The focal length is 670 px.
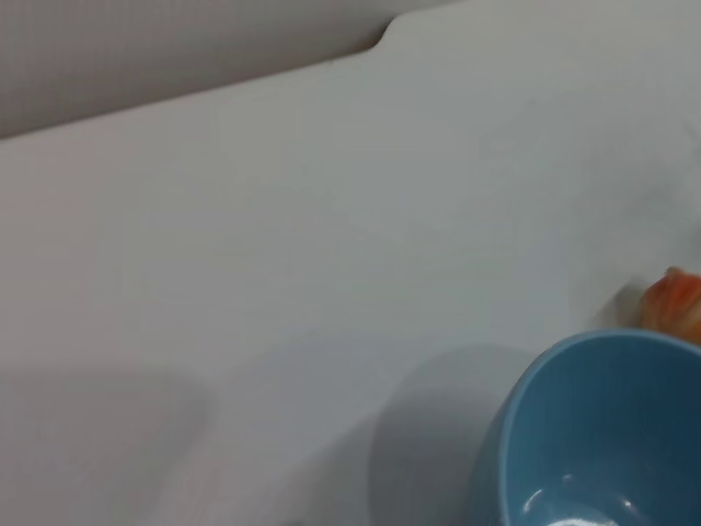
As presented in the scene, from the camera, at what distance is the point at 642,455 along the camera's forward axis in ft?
0.85

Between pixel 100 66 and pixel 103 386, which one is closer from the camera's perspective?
pixel 103 386

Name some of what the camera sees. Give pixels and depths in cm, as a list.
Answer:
- blue bowl [597, 429]: 25.8 cm
- bread [674, 306]: 33.2 cm

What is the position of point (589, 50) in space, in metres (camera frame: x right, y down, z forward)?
(0.184, -0.161, 0.502)

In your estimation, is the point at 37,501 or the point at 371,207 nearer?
the point at 37,501

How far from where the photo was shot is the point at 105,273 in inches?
10.88

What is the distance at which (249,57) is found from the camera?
1.279 feet

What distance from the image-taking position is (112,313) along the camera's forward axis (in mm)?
267

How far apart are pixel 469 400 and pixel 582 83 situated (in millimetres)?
283

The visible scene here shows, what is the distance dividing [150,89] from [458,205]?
178mm

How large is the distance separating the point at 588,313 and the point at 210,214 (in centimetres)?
19.9

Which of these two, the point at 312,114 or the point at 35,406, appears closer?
the point at 35,406

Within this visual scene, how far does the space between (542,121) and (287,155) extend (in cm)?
18.4

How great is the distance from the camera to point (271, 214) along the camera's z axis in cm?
32.1

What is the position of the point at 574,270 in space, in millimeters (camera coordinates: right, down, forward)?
(125, 2, 364)

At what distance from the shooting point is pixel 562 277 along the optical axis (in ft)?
1.17

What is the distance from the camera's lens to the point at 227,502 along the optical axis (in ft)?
0.79

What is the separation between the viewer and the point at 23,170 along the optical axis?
0.29 m
